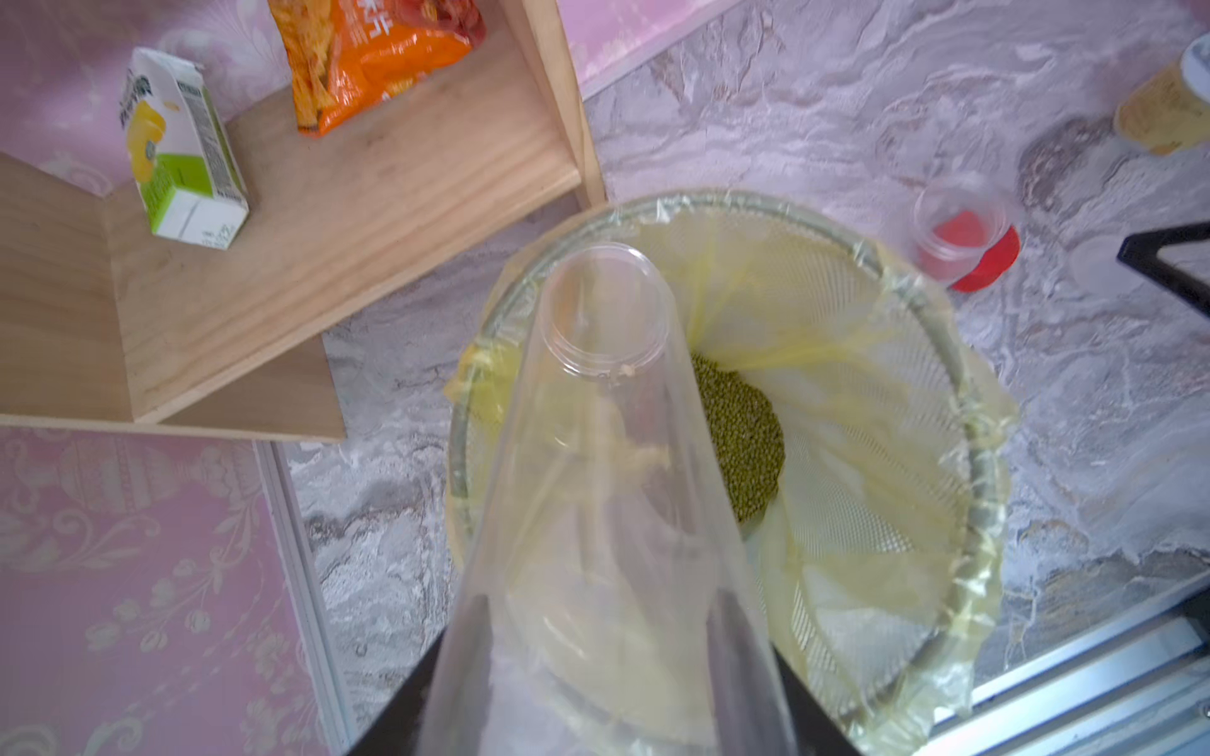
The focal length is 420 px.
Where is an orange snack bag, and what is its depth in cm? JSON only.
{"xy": [374, 59], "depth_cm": 28.6}
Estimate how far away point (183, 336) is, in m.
0.321
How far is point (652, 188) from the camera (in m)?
0.509
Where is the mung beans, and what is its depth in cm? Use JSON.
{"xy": [740, 440], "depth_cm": 39.9}
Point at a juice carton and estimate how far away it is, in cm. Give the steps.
Position in the image: (183, 143)
Edge pixels: (144, 48), (211, 247)
Span in pixels = √((211 − 144)² + (247 − 48)²) = 210 px
Physical span ≈ 14.8 cm
Distance = focal length × physical span ÷ span in pixels = 420 × 14.8 ÷ 210 = 29.6 cm
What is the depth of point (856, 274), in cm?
20.0
